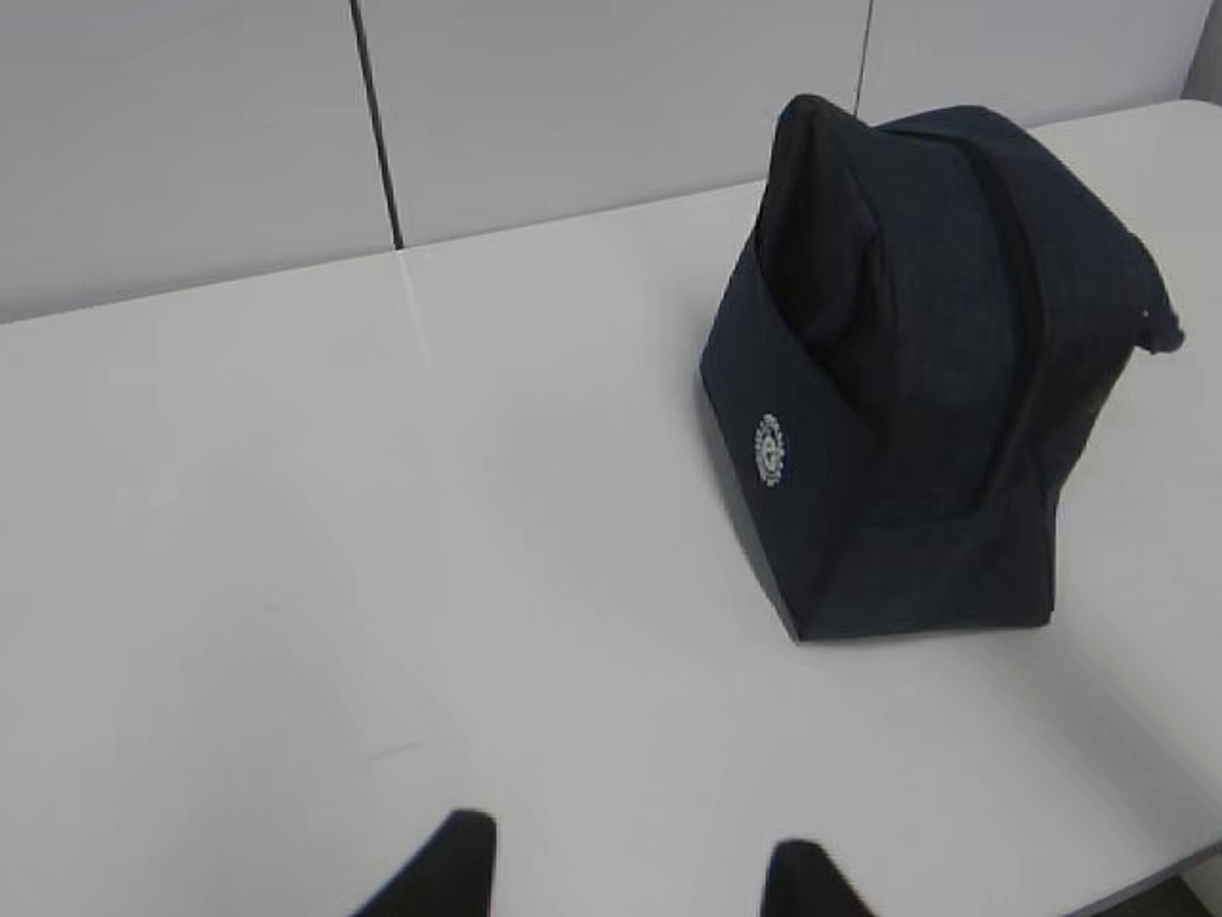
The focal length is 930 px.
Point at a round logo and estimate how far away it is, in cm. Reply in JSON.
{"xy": [768, 449], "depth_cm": 39.9}
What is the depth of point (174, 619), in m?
0.402
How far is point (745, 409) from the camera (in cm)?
41.7
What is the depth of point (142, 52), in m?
0.479
